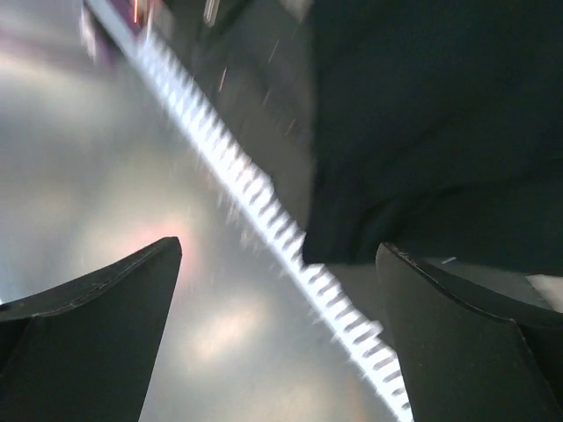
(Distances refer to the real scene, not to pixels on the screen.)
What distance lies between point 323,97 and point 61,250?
309mm

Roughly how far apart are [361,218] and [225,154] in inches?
4.64

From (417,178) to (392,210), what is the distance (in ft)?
0.084

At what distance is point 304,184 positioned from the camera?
250 mm

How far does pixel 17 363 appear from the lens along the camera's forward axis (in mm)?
60

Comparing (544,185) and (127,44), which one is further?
(127,44)

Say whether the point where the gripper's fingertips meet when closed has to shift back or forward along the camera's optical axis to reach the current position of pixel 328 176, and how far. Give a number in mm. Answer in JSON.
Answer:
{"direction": "forward", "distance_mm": 91}

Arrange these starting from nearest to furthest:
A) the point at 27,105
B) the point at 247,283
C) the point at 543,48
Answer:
the point at 543,48, the point at 247,283, the point at 27,105

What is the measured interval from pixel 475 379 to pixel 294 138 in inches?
7.87

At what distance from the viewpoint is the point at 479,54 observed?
0.199 m

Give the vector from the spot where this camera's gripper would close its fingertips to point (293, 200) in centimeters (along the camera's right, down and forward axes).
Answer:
(1.1, -2.5, 10.6)

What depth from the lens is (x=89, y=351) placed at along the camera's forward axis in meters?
0.082

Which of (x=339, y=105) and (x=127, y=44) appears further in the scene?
(x=127, y=44)

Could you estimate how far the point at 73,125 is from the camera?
334 mm

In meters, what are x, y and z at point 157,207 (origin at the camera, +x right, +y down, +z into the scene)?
(-0.110, -0.002, 0.303)

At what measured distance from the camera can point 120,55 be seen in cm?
30.4

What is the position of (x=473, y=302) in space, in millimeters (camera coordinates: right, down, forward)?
(46, 22, 82)

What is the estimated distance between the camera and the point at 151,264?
12.1cm

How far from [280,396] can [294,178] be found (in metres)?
0.177

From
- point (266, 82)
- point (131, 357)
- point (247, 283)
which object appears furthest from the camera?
point (247, 283)

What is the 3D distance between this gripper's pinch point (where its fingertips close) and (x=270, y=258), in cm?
12.0

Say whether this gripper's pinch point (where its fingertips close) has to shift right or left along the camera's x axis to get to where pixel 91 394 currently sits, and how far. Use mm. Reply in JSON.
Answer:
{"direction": "left", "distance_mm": 44}

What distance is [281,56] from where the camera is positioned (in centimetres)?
24.8

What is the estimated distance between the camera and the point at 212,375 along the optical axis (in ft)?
0.983

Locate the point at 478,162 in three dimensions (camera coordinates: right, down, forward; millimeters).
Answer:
(117, -29, 204)

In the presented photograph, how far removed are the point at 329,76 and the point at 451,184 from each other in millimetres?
107

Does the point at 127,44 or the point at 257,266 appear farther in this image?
the point at 127,44
